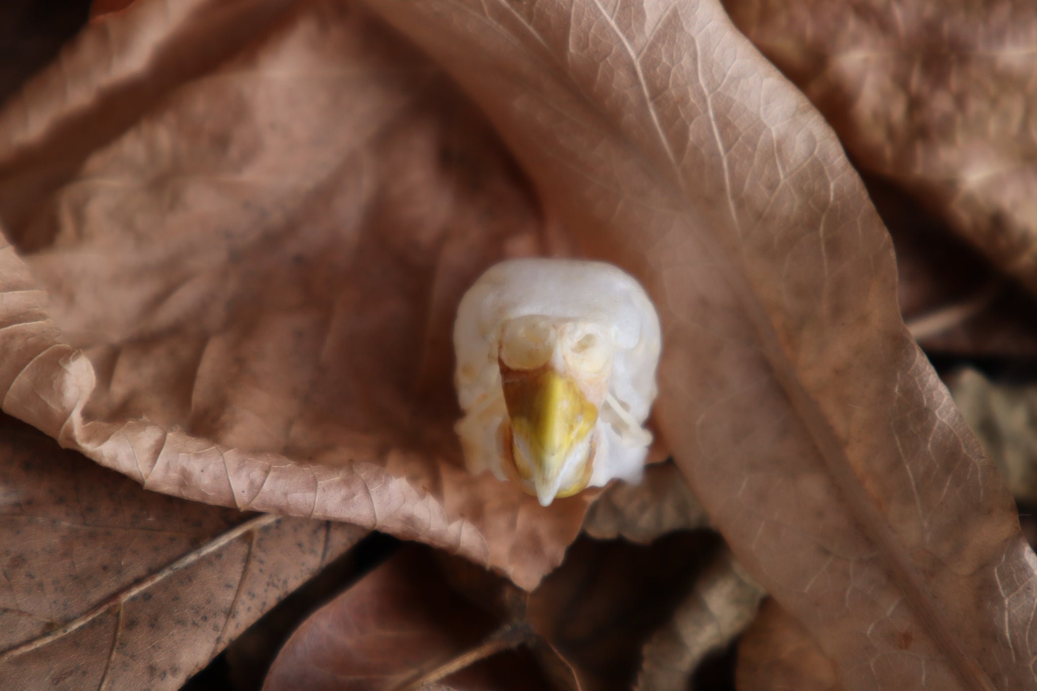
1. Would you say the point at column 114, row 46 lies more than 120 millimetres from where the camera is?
No
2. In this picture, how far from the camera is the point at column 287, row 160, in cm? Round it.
Approximately 9 centimetres.
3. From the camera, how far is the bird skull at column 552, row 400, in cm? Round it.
I'd say 8 centimetres.
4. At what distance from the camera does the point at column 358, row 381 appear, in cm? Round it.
Looks like 9 centimetres.
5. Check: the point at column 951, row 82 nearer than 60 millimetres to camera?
No
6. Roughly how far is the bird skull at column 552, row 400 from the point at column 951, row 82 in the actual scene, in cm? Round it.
I'd say 5 centimetres.
